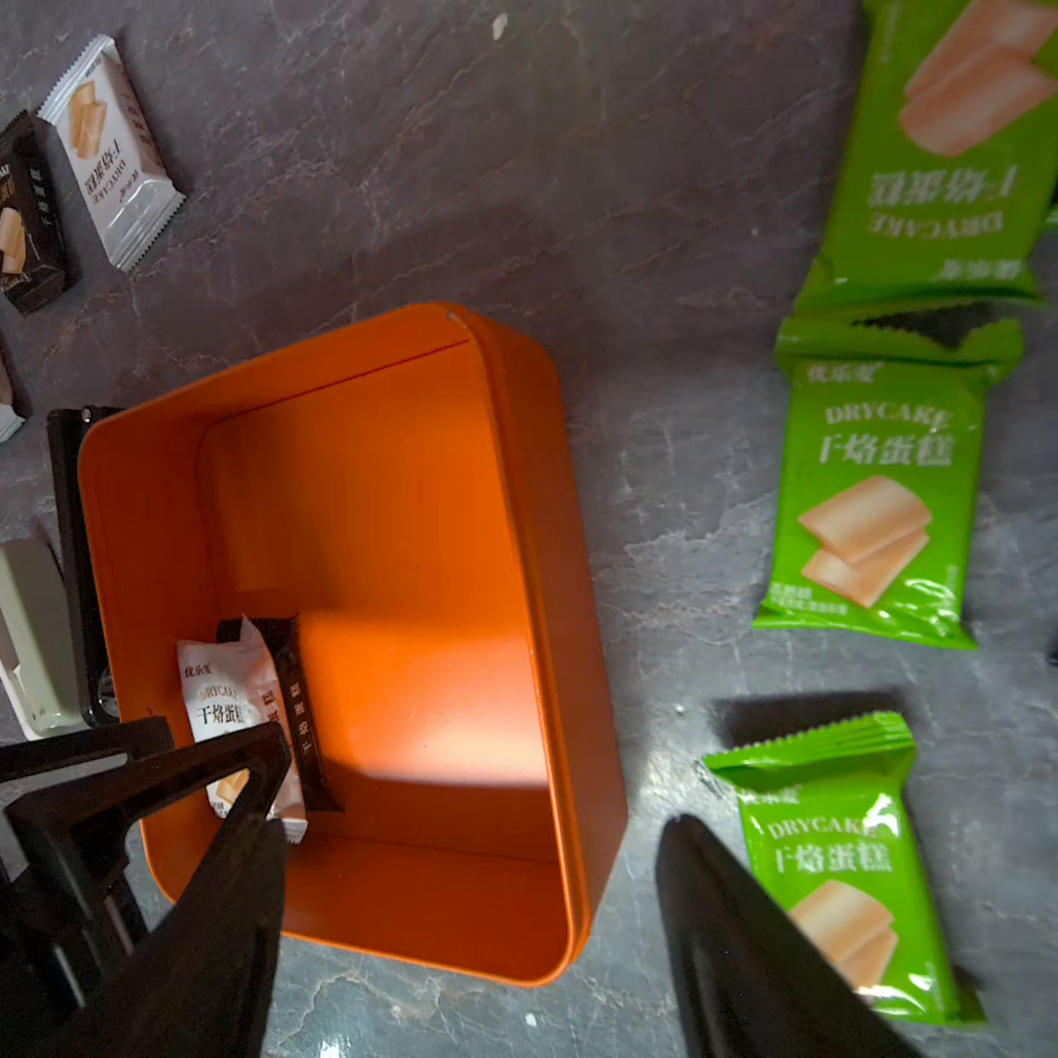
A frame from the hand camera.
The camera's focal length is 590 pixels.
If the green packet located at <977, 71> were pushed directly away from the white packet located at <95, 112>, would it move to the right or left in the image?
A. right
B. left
A.
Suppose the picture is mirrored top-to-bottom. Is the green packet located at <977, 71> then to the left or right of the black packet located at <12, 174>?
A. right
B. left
A.
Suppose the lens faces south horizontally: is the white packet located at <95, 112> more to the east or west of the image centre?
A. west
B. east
B.
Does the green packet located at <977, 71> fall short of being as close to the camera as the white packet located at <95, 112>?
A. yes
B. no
B.
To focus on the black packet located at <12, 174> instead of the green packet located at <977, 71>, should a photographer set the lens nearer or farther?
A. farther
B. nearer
A.
